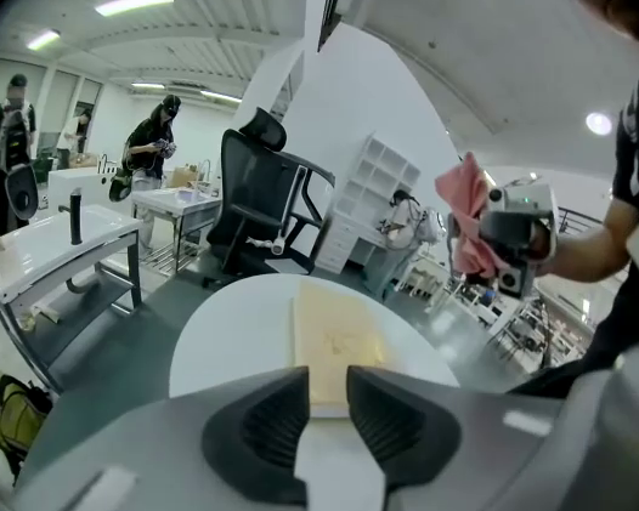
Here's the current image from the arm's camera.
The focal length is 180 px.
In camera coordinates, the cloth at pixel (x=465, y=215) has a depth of 120 mm.
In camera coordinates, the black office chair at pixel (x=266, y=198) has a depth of 1246 mm.
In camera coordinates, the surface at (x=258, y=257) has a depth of 976 mm.
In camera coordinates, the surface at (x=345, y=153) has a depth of 2439 mm.
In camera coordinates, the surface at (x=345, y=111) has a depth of 2256 mm.
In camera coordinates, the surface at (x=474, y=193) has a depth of 115 mm.
